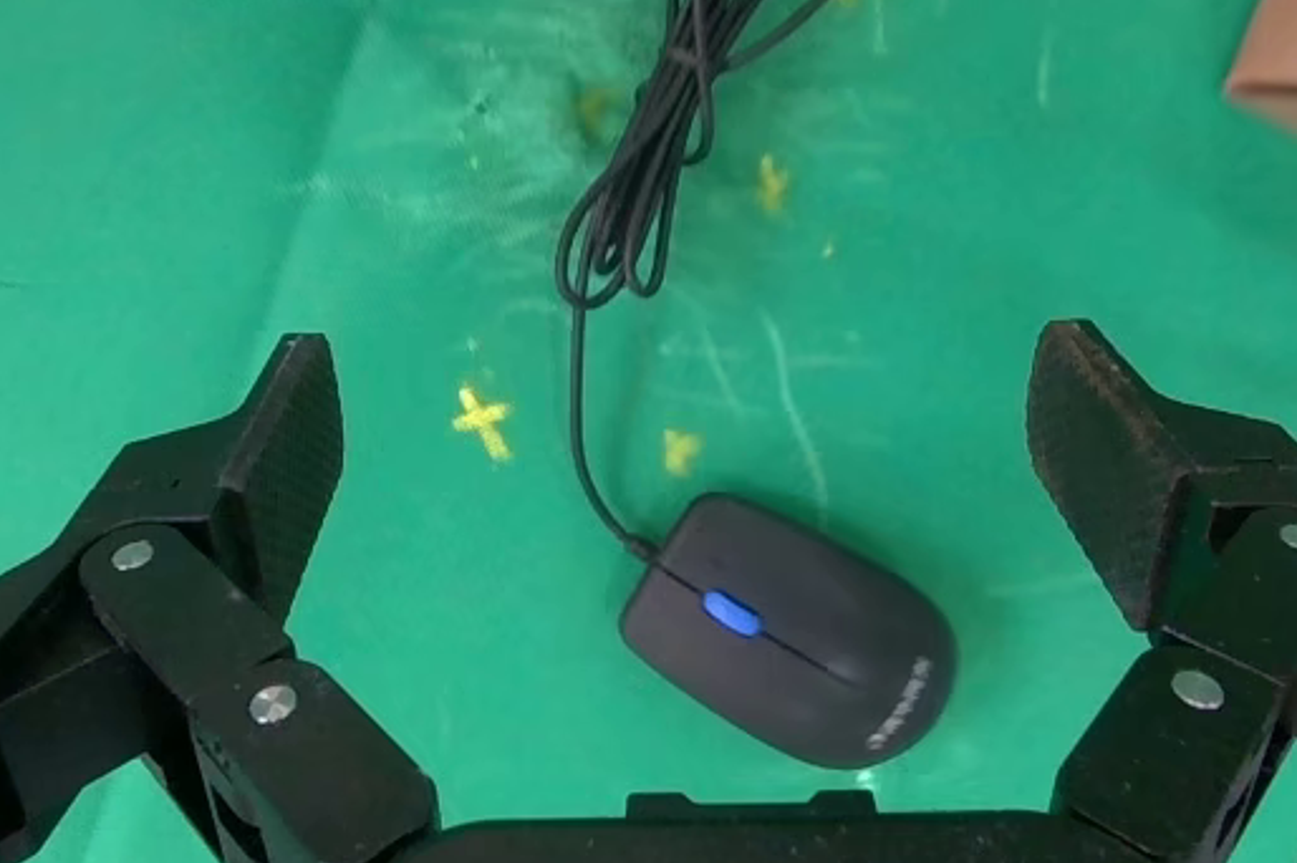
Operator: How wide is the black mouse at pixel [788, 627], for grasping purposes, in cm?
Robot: 5.7cm
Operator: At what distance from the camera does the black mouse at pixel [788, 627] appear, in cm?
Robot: 28.9cm
